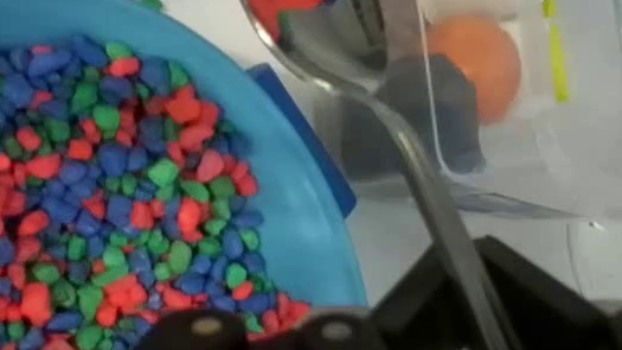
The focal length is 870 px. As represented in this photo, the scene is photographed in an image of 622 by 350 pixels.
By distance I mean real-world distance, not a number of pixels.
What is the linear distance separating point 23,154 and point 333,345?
0.392 ft

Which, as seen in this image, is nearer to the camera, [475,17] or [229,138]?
[229,138]

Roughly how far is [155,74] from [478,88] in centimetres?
15.6

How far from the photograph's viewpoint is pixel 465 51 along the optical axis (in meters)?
0.351

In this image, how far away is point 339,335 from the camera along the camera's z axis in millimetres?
121

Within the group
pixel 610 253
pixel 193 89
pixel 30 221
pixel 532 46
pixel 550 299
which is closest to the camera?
pixel 550 299

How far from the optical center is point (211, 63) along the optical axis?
0.234 meters

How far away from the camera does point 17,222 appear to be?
0.213 meters

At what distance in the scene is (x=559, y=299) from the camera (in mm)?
134

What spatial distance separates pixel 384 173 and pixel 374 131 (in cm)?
1.8

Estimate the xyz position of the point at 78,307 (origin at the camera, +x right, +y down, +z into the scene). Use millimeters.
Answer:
(-60, 35, 225)

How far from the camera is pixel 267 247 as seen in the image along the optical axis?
0.845ft

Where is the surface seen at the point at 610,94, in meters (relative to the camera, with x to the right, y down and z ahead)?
(0.184, -0.049, 0.534)

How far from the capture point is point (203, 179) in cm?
23.9

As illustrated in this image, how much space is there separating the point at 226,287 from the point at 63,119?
0.068m

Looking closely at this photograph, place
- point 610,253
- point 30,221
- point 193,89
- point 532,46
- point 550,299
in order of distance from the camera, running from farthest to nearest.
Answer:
point 610,253
point 532,46
point 193,89
point 30,221
point 550,299

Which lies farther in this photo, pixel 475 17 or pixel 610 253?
pixel 610 253

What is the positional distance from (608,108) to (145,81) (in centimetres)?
37.6

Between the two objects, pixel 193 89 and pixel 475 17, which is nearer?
pixel 193 89

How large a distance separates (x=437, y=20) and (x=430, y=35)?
0.042 feet

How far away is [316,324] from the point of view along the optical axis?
124mm

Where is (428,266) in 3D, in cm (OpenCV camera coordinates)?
(2.1, 1.6, 15.3)

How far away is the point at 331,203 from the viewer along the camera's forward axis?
0.255m
